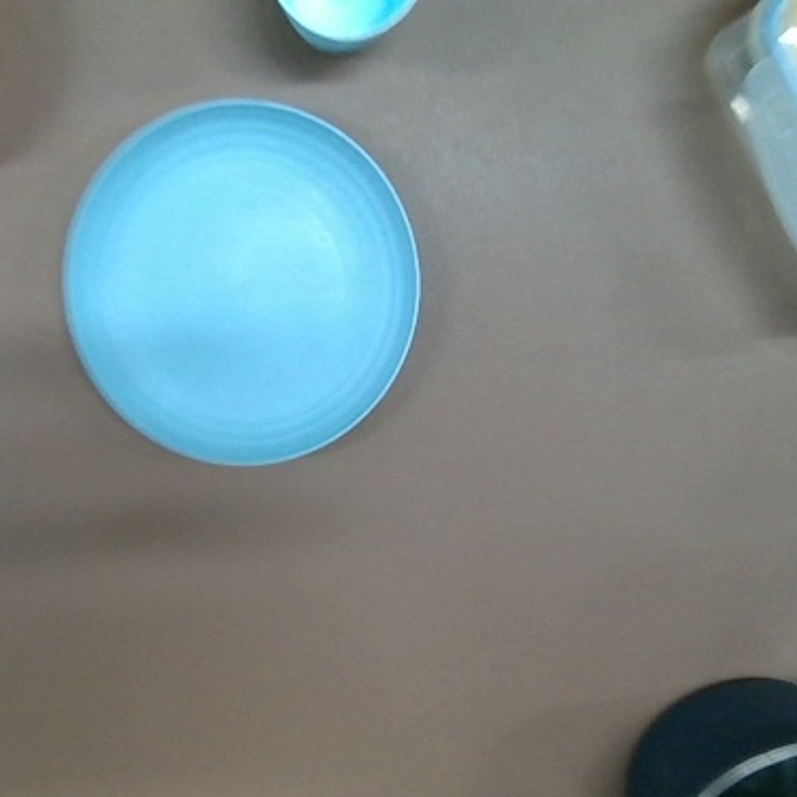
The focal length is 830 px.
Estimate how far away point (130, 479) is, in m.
0.522
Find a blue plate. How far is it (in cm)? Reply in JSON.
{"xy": [241, 281], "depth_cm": 48.3}
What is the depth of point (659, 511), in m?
0.523
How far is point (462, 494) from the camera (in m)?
0.522
